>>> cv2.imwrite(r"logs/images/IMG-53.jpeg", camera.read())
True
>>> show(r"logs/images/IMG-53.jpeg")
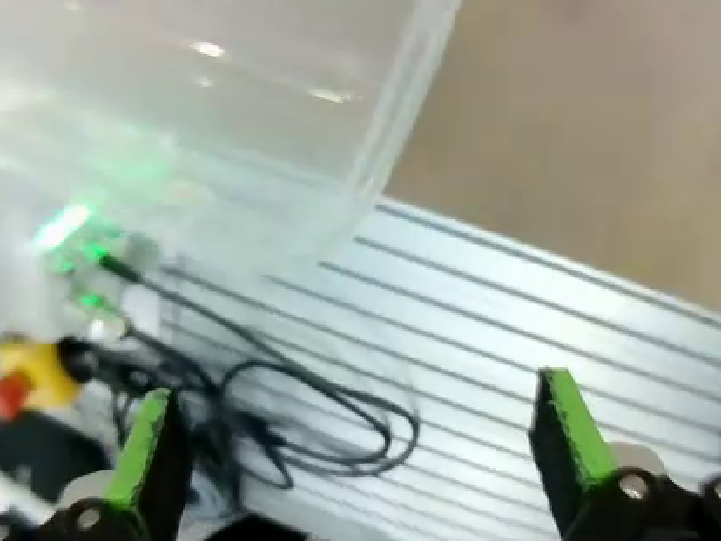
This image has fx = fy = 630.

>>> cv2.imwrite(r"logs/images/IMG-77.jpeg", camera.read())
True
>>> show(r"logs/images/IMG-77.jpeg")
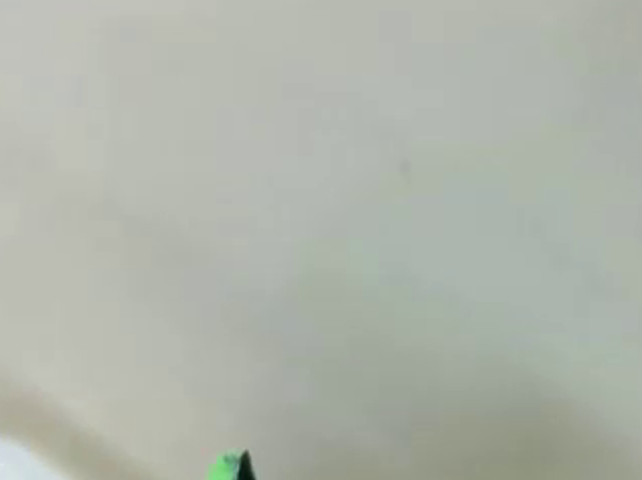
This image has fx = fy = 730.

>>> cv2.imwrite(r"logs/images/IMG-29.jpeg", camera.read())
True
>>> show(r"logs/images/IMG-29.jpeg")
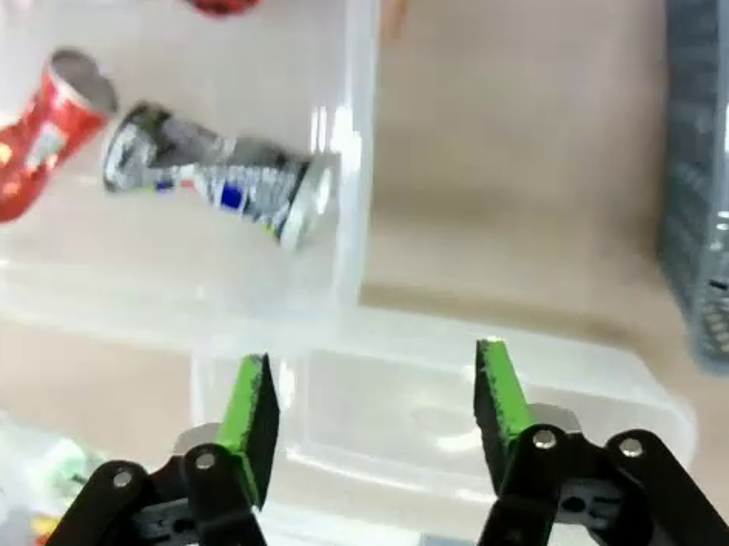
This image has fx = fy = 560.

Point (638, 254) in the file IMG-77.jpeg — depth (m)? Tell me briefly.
Around 0.247 m.

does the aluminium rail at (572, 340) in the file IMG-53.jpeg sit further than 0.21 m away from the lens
Yes

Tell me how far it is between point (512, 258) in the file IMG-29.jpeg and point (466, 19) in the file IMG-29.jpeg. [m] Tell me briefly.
About 0.165 m.

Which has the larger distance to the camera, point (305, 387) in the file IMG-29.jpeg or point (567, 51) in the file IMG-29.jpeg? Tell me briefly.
Point (305, 387) in the file IMG-29.jpeg.

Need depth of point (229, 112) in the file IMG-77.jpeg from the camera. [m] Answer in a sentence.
It's about 0.264 m away.

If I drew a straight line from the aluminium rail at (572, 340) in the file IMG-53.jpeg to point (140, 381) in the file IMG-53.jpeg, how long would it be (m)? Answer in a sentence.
It's about 0.391 m.

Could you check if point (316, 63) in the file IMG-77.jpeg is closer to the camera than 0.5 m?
Yes

